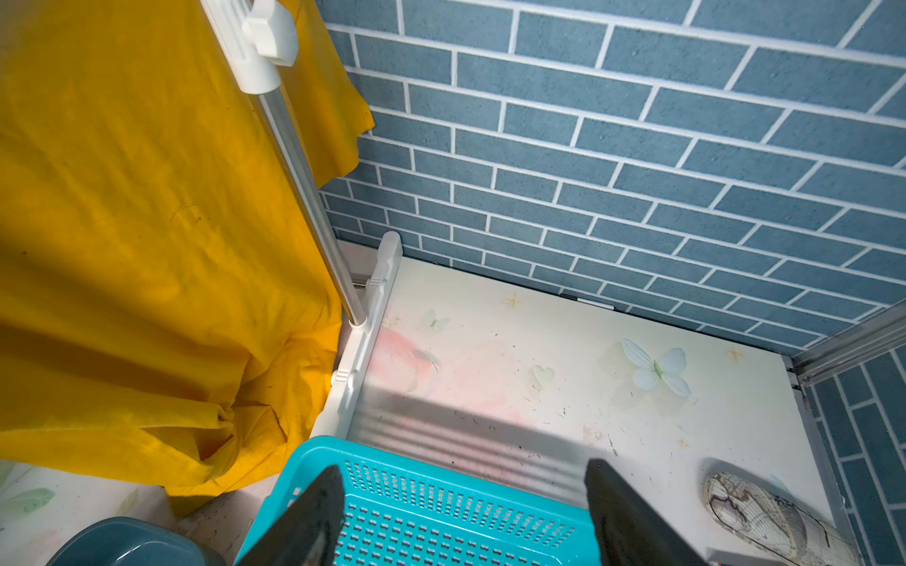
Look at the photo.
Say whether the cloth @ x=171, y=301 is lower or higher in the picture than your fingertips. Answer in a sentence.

The cloth @ x=171, y=301 is higher in the picture.

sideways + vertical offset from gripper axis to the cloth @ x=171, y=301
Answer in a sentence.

Move 9.1 in left and 1.2 in down.

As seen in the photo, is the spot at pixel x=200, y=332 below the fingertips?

No.

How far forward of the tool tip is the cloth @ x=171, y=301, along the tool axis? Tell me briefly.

6.3 in along the approach axis.

